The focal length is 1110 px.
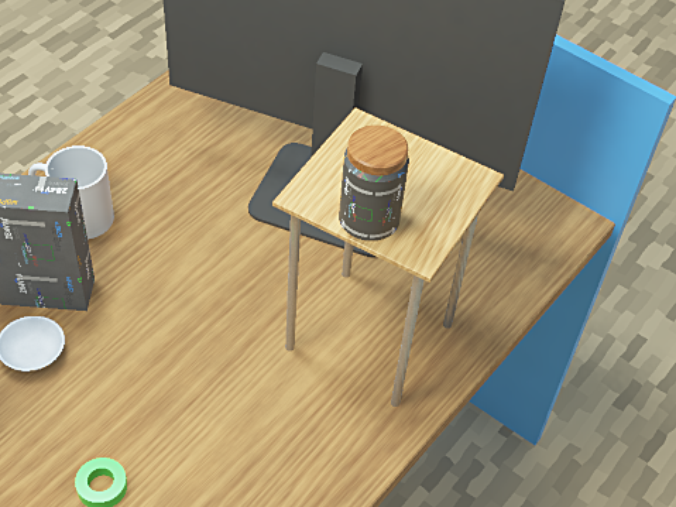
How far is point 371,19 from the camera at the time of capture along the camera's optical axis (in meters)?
1.40

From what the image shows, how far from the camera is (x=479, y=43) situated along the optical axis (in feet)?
4.47

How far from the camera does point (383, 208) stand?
3.903 ft

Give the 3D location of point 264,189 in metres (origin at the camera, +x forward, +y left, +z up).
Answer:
(1.666, 0.110, 0.095)

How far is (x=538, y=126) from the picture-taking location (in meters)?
1.66

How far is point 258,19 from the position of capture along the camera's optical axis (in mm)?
1462

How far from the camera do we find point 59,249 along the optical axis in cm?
141.6

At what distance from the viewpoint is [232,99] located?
159.0 centimetres

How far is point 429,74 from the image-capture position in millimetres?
1425

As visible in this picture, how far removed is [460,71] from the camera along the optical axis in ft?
4.61
